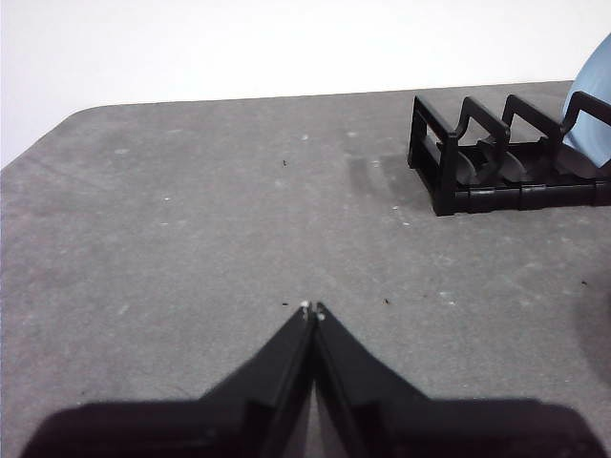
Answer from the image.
Between pixel column 273, row 140 and pixel column 500, row 197, how far is it? Report lengths in millimeters. Roughly is fine. Number only.
Answer: 289
Say which is nearer to the lens: pixel column 273, row 140 or pixel column 375, row 200.
Answer: pixel column 375, row 200
what is distance of pixel column 381, row 328 to the camera
Report lengths in millimeters. Roughly is fine. Number only.
Answer: 285
